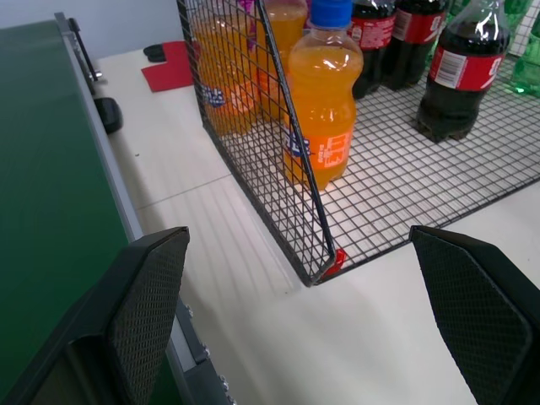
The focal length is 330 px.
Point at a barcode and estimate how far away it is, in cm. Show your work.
Location: (450, 67)
Edge pixels: (439, 66), (461, 73)
Size in the image = √((461 − 439)² + (73 − 66)²) = 23 px
Real size ≈ 2.1 cm
Distance = focal length × real size ÷ size in the image = 330 × 2.1 ÷ 23 = 30.1 cm
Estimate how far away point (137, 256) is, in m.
0.076
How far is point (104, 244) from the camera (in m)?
0.195
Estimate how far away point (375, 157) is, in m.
0.351
